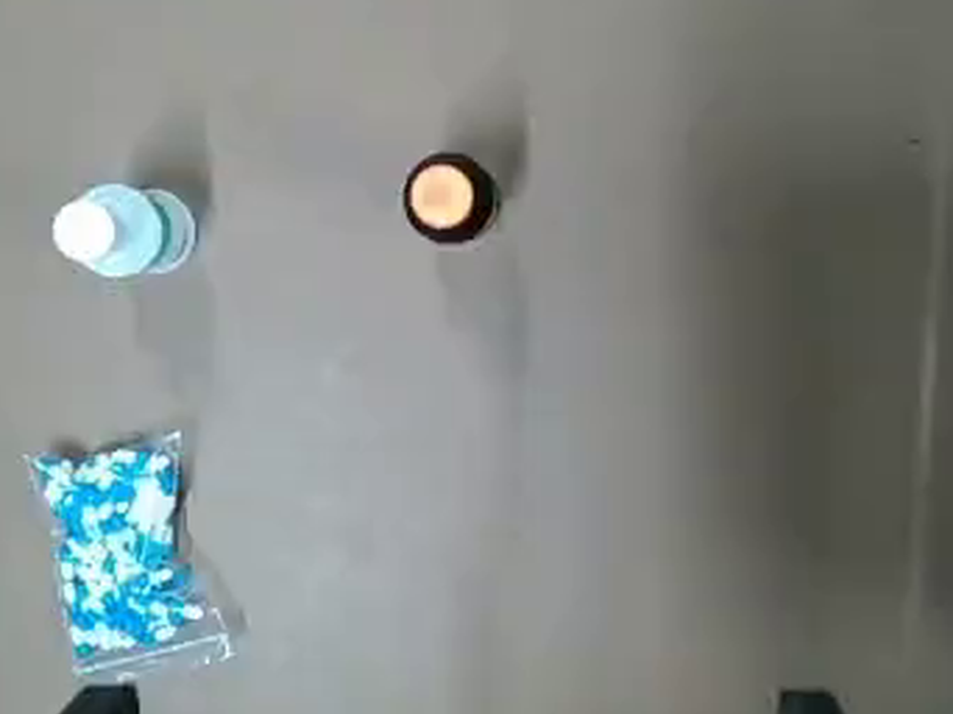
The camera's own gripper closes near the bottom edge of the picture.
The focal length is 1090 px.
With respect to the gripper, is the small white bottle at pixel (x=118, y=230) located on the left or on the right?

left

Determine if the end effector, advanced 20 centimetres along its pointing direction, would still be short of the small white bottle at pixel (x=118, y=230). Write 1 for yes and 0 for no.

1

